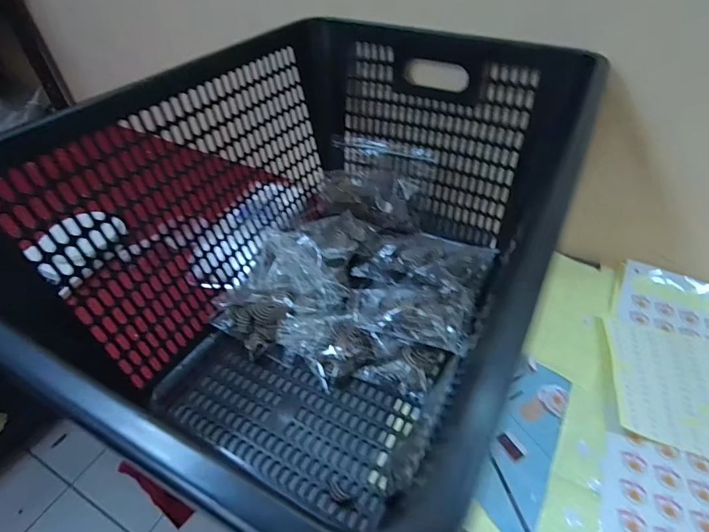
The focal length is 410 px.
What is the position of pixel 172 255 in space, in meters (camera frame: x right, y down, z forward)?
(-0.219, -0.015, 0.513)

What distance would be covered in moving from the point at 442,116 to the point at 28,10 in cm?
106.9

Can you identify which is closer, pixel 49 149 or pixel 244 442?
pixel 49 149

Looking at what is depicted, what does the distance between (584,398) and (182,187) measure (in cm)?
53.4

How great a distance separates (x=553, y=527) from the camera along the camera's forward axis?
0.395 metres

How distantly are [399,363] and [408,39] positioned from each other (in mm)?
439

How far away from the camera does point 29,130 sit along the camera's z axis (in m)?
0.350

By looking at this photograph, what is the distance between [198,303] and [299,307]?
13.0 cm

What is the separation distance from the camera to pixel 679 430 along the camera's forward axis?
453 mm

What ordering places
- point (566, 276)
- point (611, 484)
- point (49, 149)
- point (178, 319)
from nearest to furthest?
point (49, 149) → point (611, 484) → point (178, 319) → point (566, 276)

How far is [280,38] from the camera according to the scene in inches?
22.09

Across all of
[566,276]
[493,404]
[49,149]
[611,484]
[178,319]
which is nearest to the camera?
[49,149]

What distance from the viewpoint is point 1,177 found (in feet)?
1.140

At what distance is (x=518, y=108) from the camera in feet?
1.717

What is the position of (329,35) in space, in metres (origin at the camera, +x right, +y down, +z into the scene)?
(-0.037, -0.341, 0.583)

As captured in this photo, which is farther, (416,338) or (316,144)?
(316,144)

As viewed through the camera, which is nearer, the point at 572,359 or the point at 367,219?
the point at 572,359

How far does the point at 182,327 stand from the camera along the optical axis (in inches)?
21.34

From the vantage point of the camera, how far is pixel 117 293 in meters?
0.460

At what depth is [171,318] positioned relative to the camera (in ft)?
1.731

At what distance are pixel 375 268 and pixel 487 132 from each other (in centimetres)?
25.3

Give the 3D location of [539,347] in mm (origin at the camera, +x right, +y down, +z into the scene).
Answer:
(248, 108, 552)

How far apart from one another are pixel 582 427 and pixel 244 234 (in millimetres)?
489
